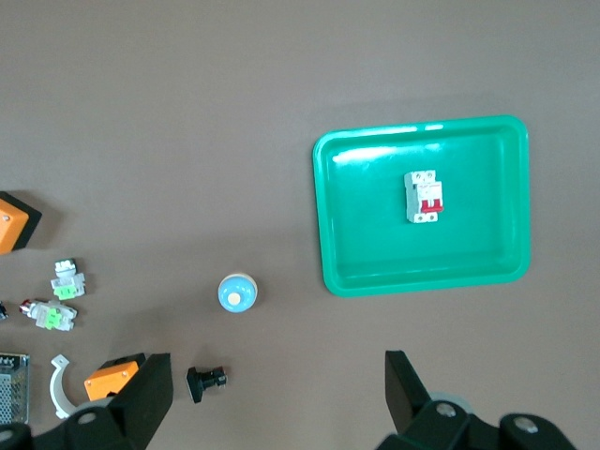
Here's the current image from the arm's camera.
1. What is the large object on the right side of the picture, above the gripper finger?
It is a green rectangular tray with rounded corners.
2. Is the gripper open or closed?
The gripper is open, with its two black fingers set well apart.
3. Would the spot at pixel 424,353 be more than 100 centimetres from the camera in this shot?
no
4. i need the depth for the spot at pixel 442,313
61.7 centimetres
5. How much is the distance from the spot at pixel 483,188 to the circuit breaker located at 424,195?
13.6 centimetres
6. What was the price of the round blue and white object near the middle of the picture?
The photo cannot show its price.
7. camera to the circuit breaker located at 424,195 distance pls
52.6 centimetres
